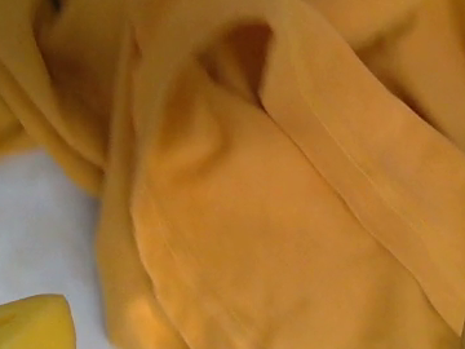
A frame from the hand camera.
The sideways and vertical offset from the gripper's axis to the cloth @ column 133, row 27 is 5 centimeters to the left and 3 centimeters up.
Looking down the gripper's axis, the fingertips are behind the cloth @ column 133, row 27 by 10 centimeters.
